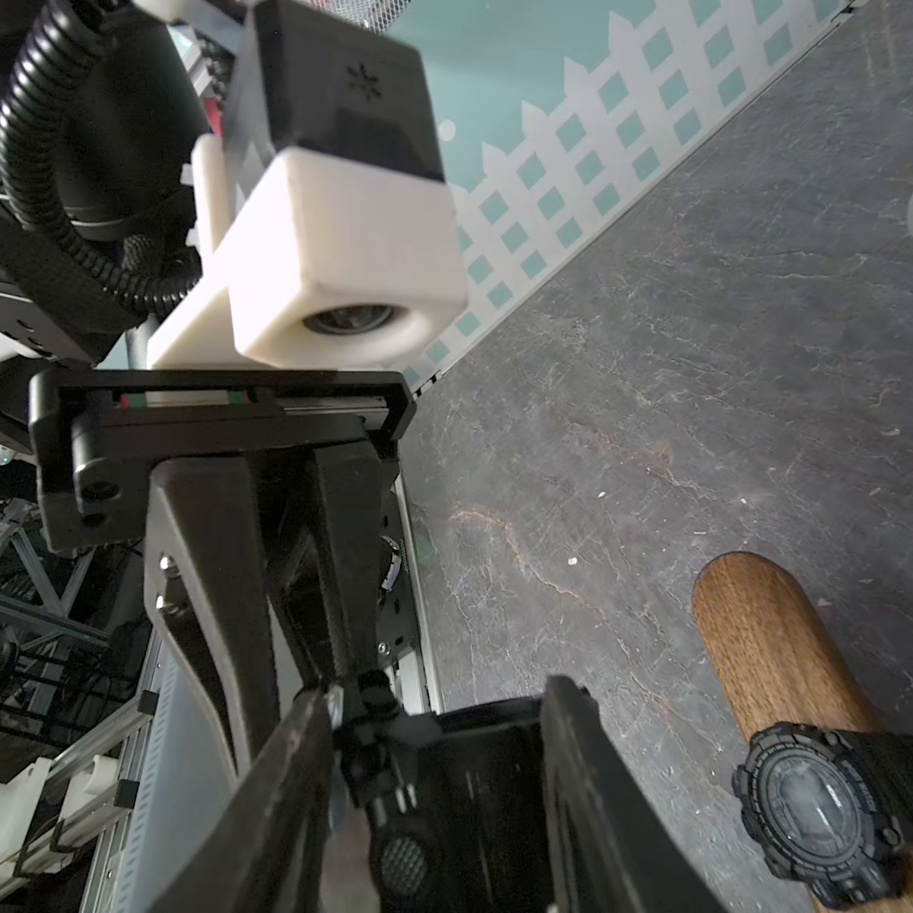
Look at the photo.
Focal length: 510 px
- how big is the chunky black watch lengthwise
I need it in cm.
- I'd guess 7.1 centimetres.
- From the camera, how far is the chunky black watch (cm)?
- It's roughly 19.0 centimetres from the lens.
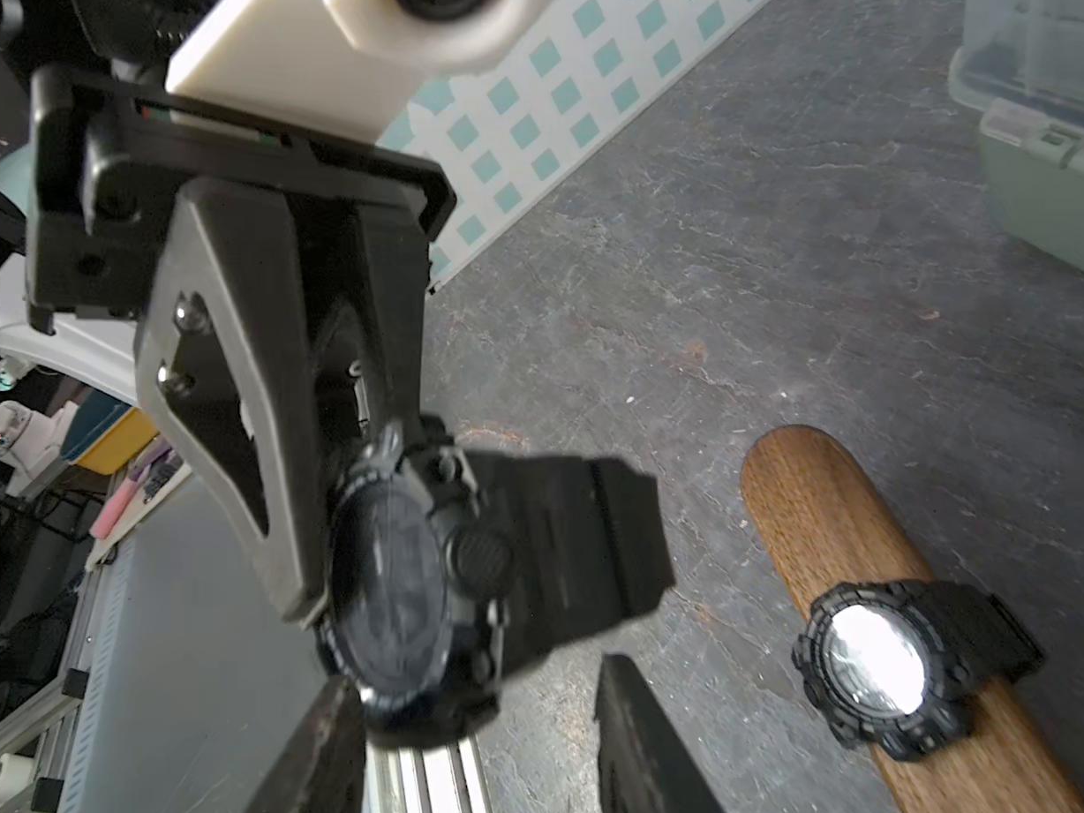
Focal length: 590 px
- From the camera, how far is the chunky black watch at (901, 648) (cm)?
- It's roughly 20.9 centimetres from the lens.
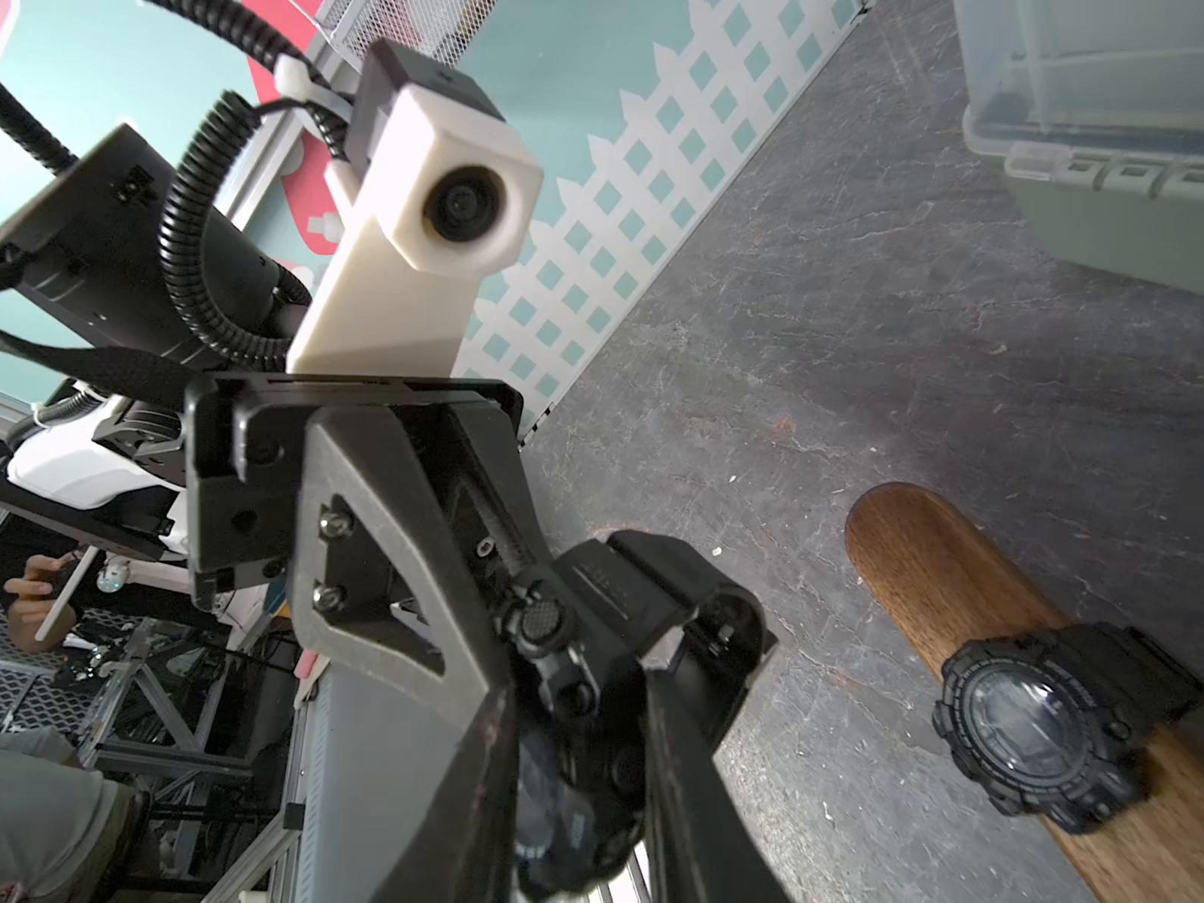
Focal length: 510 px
- From the camera, how far is the chunky black watch (cm)?
- It's roughly 16.9 centimetres from the lens.
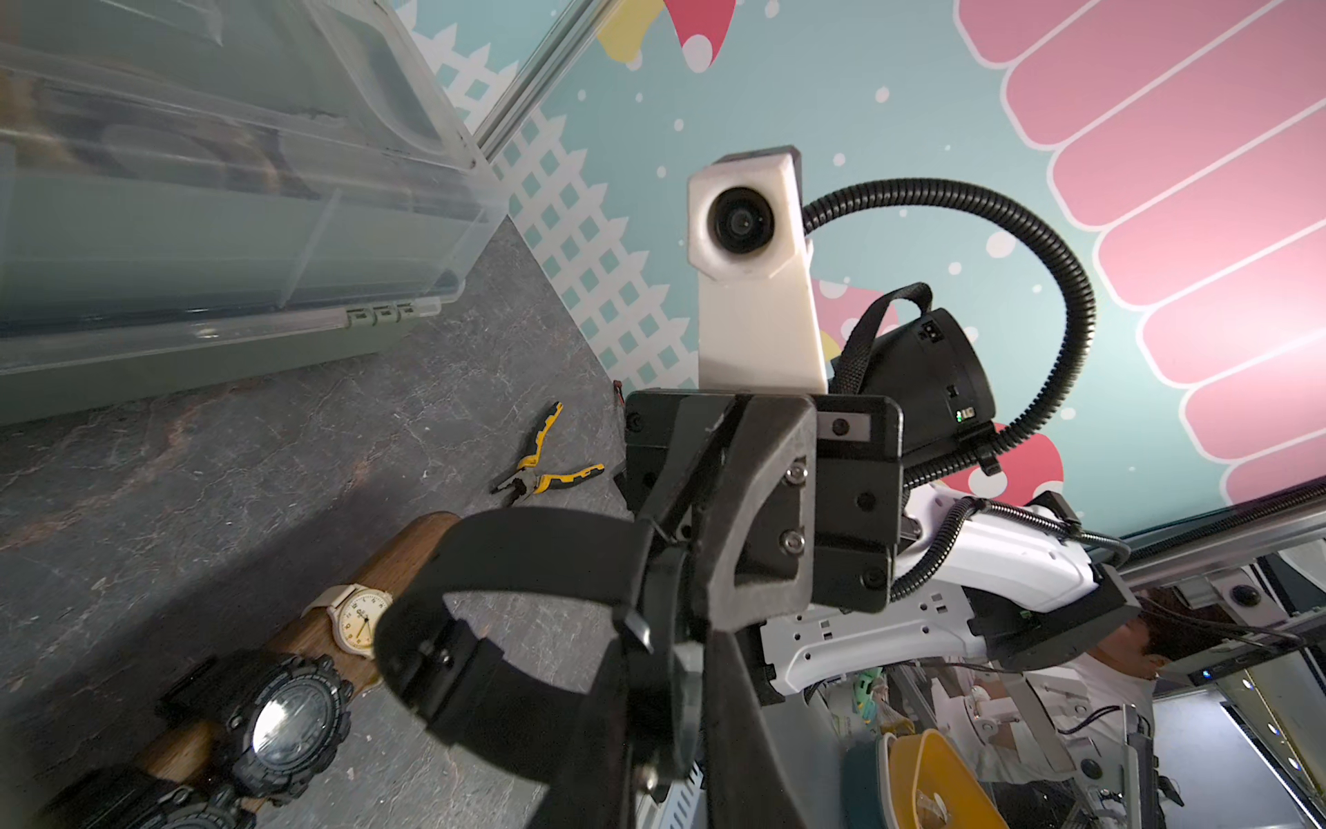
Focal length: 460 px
- From the camera, how far is the black watch at (273, 698) (cm)?
- It's roughly 21.5 centimetres from the lens.
